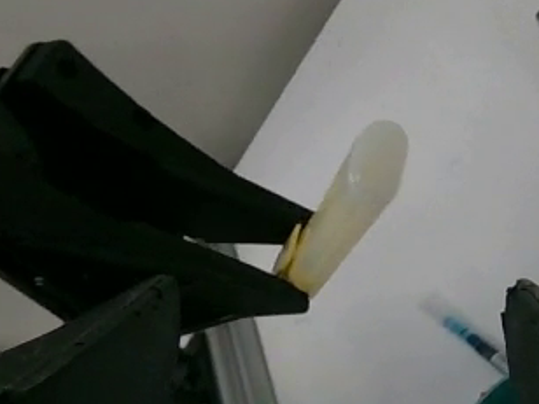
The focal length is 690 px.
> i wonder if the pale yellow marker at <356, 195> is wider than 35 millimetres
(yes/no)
No
